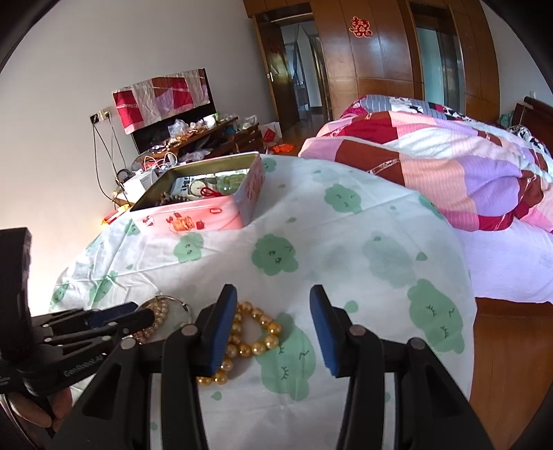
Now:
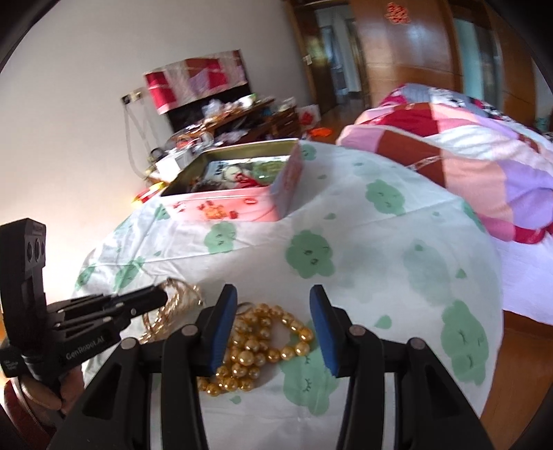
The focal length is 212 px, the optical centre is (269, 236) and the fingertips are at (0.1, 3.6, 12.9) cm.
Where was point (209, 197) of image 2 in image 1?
[177, 209]
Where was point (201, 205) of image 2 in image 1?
[169, 217]
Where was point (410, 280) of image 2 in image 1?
[372, 267]
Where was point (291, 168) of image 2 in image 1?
[253, 179]
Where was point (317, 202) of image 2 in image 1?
[278, 208]
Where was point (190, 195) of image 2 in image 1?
[159, 208]
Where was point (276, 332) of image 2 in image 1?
[247, 326]
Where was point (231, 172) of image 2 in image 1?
[196, 187]
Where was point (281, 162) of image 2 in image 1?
[243, 175]
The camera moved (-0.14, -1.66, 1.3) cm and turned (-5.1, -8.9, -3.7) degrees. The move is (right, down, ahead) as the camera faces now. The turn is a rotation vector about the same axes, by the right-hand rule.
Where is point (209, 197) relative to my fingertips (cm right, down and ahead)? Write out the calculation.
Match in image 1: (177, 209)
Lens distortion: too large to triangulate
Depth ≈ 26.3 cm
Right of the camera ≈ -7.8 cm
Down from the camera ≈ -5.0 cm
Offset = (right, down, depth) − fingertips = (-7.8, -5.0, 26.3) − (0.1, 3.6, 12.9) = (-7.9, -8.6, 13.4) cm
Would the fingertips close on that exact spot? no
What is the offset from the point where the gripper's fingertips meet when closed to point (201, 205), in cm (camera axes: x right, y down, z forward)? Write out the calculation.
Match in image 1: (169, 217)
Lens distortion: small
With the camera's turn undone = (169, 217) rotated by (5.1, 8.9, 3.7) degrees = (208, 194)
Parallax in y = 194 − 205 = -11 px
Pixels from centre = 194 − 236 = -42 px
Depth = (focal length × move down − pixels from centre × move ahead) ÷ parallax = (212 × (-1.66) − (-42) × 1.3) ÷ (-11) = (-351.92 − (-54.6)) ÷ (-11) = -297.32 ÷ (-11) = 27.0 cm
Right of the camera ≈ -9.1 cm
Down from the camera ≈ -4.1 cm
Offset = (right, down, depth) − fingertips = (-9.1, -4.1, 27.0) − (0.1, 3.6, 12.9) = (-9.2, -7.7, 14.1) cm
Would the fingertips close on that exact spot? no
